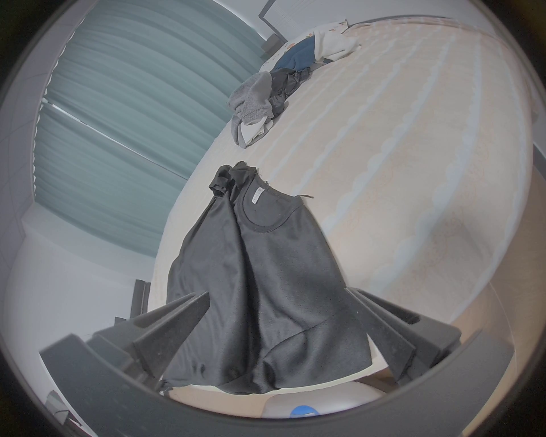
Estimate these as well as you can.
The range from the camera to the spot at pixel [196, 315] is 2.8 inches.
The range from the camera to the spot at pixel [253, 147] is 15.0 inches.
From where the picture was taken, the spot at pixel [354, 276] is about 4.5 inches away.
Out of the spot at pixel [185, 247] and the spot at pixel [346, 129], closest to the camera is the spot at pixel [346, 129].
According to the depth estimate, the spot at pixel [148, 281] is 70.2 inches from the camera.
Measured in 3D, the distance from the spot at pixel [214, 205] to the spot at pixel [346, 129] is 14.2 inches.
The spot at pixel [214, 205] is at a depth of 15.7 inches.
